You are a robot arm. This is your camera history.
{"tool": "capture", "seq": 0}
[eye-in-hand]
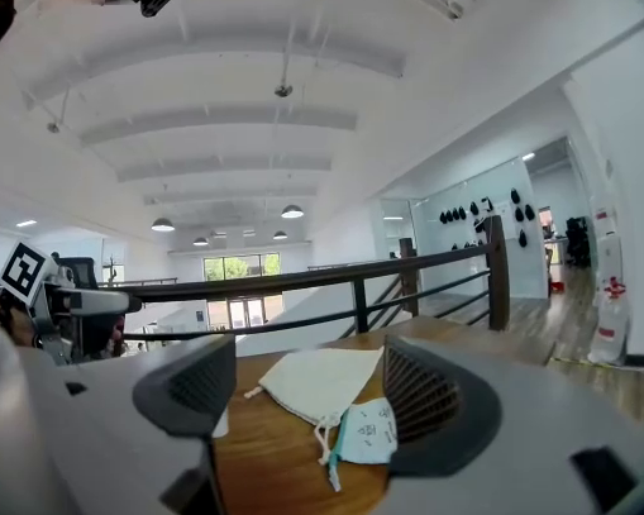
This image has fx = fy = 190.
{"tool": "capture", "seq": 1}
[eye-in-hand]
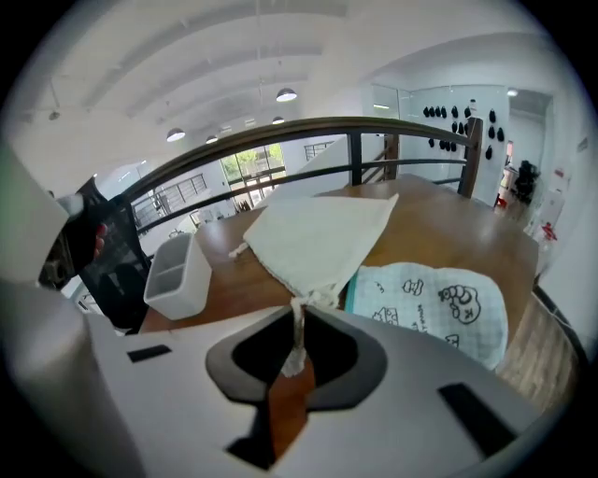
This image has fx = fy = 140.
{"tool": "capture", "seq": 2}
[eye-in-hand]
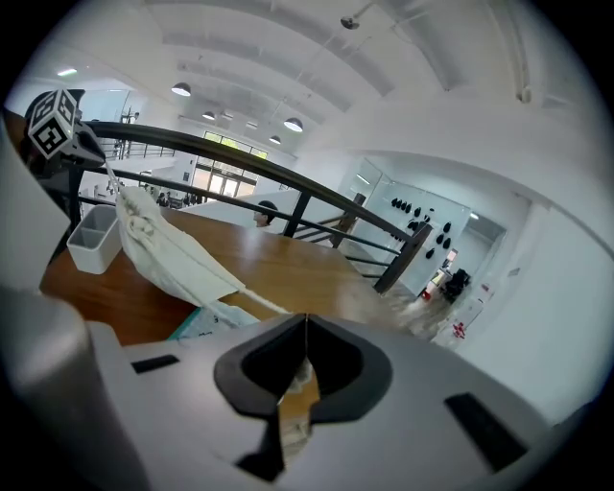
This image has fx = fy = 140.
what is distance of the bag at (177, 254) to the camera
0.25 m

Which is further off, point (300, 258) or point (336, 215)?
Point (336, 215)

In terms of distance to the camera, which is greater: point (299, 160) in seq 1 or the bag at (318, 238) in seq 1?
Point (299, 160) in seq 1

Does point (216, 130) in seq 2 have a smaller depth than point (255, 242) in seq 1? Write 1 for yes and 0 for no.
0

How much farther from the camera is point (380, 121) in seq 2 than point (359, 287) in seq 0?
1.25 m

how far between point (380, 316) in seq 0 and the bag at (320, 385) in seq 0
2.46 m

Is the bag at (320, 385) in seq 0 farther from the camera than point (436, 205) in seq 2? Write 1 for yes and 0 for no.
0

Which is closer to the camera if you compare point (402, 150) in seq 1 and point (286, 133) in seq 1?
Point (286, 133) in seq 1

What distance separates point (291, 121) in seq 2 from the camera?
2.97 m

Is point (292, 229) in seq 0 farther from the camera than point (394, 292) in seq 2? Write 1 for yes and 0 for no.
1

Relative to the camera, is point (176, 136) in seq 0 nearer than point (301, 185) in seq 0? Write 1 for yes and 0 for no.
1

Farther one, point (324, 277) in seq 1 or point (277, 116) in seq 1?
Point (277, 116) in seq 1

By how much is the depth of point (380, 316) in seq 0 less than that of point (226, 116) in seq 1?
1.64 m

